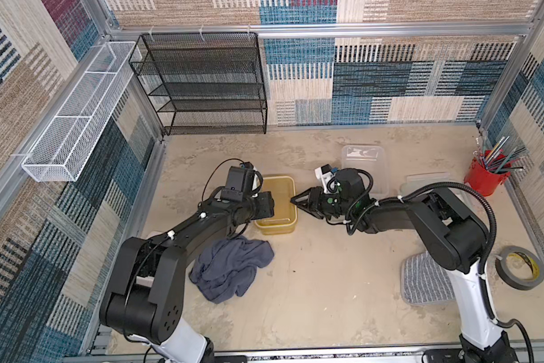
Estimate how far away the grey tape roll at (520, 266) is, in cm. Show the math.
Endpoints: (520, 245), (520, 288)
True size ~ 11.4 cm
Apparent size = 288 - 245 = 43 px
Focal length ~ 340 px
Distance from the camera = focal length * true size / apparent size = 340 * 11.4 / 43 = 90.1 cm
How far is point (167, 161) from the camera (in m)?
1.15
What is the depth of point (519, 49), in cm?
101.2
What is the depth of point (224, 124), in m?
1.24
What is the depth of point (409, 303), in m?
0.84
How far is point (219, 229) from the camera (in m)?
0.63
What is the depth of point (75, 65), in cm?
83.1
